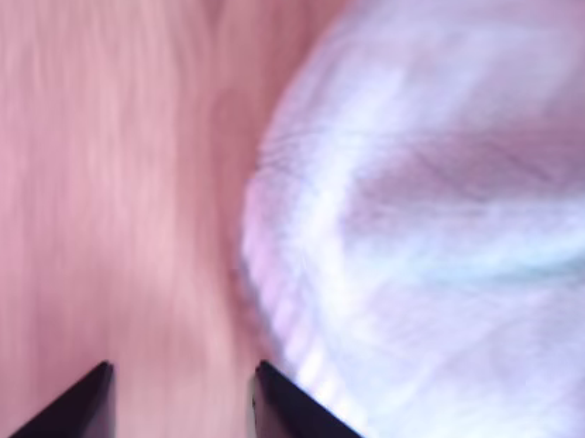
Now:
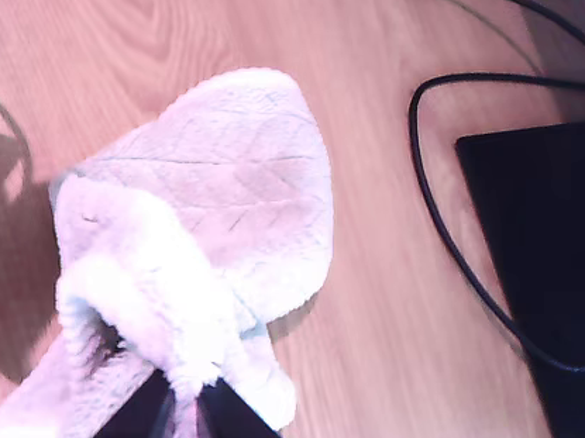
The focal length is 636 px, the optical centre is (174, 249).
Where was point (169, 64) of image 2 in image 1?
out of view
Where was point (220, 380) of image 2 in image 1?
moved
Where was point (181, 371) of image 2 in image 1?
moved
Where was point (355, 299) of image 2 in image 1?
out of view
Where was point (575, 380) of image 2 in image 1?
out of view
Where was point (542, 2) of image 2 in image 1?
out of view
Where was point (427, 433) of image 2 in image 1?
out of view
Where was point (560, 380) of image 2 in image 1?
out of view
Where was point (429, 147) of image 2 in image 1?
out of view
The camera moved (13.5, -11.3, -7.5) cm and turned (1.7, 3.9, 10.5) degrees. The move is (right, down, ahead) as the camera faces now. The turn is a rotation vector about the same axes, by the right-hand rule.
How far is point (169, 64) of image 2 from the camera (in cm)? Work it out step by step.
Match in image 1: out of view, so can't triangulate
Depth ≈ 32.5 cm
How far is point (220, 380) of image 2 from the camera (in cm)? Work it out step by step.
Match in image 1: it moved, so can't triangulate
Depth ≈ 12.0 cm
